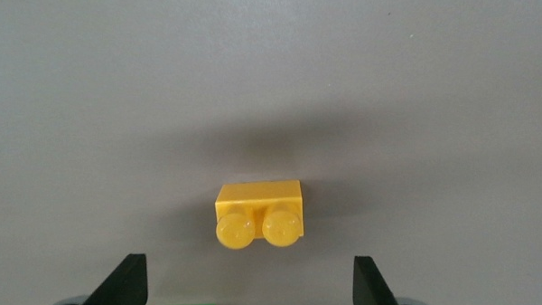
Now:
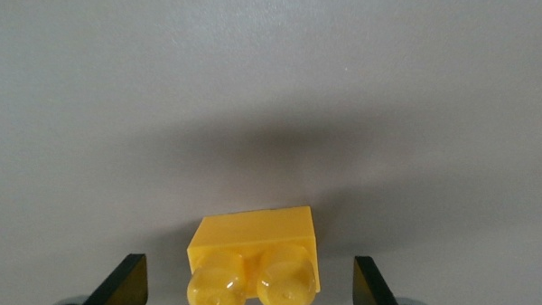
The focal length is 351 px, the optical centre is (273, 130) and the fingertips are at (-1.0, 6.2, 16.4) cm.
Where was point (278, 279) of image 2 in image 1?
[276, 222]
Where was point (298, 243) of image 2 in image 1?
[290, 202]
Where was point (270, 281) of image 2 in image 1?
[270, 224]
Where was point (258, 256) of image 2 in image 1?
[263, 209]
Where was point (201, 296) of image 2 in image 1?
[226, 231]
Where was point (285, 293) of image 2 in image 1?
[281, 232]
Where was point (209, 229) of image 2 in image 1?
[228, 191]
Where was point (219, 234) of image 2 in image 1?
[235, 195]
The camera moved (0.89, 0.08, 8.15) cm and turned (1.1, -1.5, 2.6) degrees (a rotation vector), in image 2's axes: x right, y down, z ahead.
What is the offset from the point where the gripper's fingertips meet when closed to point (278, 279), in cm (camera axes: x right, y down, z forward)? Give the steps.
Same point in image 1: (276, 222)
Lens distortion: small
Without the rotation = (276, 222) rotated by (-1.1, 1.5, -2.6) degrees = (290, 229)
Parallax in y = 229 − 279 = -50 px
Pixels from centre = 229 − 130 = 99 px
Depth = (focal length × move down − pixels from centre × move ahead) / parallax = (351 × 0.08 − 99 × 8.15) / (-50) = (28.08 − 806.85) / (-50) = -778.77 / (-50) = 15.6 cm
Right of the camera = (x − centre x) × depth / focal length = (278 − 273) × 15.6 / 351 = 0.2 cm
Down from the camera = (y − centre y) × depth / focal length = (279 − 130) × 15.6 / 351 = 6.6 cm
Offset = (right, down, depth) − fingertips = (0.2, 6.6, 15.6) − (-1.0, 6.2, 16.4) = (1.2, 0.4, -0.8) cm
Between the fingers? yes
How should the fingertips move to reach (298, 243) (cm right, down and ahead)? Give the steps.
Same point in image 1: (290, 202)
Lens distortion: small
Without the rotation = (290, 202) rotated by (-1.1, 1.5, -2.6) degrees = (303, 208)
Parallax in y = 208 − 243 = -35 px
Pixels from centre = 208 − 130 = 78 px
Depth = (focal length × move down − pixels from centre × move ahead) / parallax = (351 × 0.08 − 78 × 8.15) / (-35) = (28.08 − 635.7) / (-35) = -607.62 / (-35) = 17.4 cm
Right of the camera = (x − centre x) × depth / focal length = (298 − 273) × 17.4 / 351 = 1.2 cm
Down from the camera = (y − centre y) × depth / focal length = (243 − 130) × 17.4 / 351 = 5.6 cm
Offset = (right, down, depth) − fingertips = (1.2, 5.6, 17.4) − (-1.0, 6.2, 16.4) = (2.2, -0.6, 1.0) cm
Between the fingers? maybe
